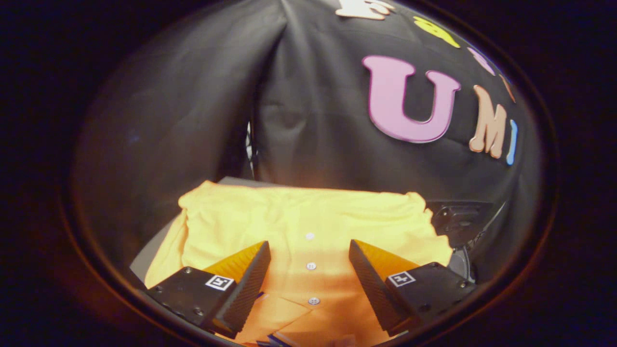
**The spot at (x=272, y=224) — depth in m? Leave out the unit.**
0.190

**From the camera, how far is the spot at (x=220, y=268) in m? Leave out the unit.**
0.081

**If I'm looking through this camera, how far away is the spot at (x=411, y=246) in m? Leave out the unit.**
0.146

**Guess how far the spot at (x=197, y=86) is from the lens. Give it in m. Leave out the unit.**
0.201

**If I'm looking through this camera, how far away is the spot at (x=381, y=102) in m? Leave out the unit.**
0.365

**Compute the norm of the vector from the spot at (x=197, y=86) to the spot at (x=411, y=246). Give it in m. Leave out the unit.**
0.482

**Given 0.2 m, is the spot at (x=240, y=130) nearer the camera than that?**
no

